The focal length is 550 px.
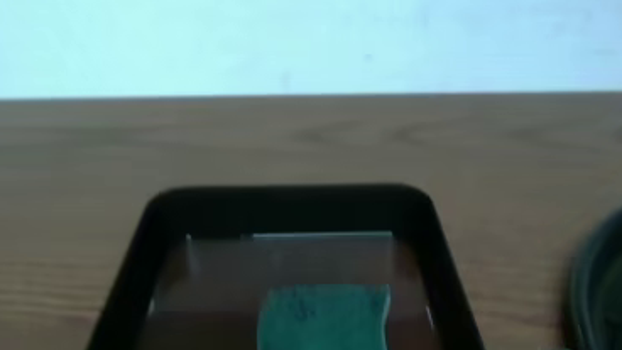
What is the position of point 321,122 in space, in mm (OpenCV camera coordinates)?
(9, -53, 556)

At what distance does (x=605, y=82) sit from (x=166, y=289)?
1.679 ft

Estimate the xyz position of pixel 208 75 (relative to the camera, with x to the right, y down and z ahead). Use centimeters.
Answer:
(-11.5, -11.0, 60.4)

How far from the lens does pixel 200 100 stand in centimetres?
61.0

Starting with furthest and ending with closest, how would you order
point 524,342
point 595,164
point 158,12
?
point 158,12 > point 595,164 > point 524,342

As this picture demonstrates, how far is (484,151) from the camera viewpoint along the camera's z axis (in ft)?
1.64

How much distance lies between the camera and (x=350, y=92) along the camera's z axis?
614 millimetres

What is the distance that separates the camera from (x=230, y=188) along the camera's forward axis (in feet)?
1.22

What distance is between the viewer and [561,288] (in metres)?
0.35

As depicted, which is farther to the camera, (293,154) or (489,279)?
(293,154)

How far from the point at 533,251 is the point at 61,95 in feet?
1.71

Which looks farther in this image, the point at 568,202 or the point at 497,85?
the point at 497,85

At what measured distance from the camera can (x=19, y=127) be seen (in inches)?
22.00

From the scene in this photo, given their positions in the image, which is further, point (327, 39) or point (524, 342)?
point (327, 39)

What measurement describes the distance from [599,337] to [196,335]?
22.1 centimetres

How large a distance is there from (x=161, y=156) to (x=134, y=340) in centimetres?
23.0

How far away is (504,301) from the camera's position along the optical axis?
13.31 inches

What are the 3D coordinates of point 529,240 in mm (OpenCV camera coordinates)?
(150, 46, 389)

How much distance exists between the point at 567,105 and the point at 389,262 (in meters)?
0.33

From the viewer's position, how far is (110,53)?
0.59 meters

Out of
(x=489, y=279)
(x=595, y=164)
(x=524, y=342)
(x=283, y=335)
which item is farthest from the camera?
(x=595, y=164)

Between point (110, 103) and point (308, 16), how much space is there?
24.1 centimetres

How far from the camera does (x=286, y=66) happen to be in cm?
59.8
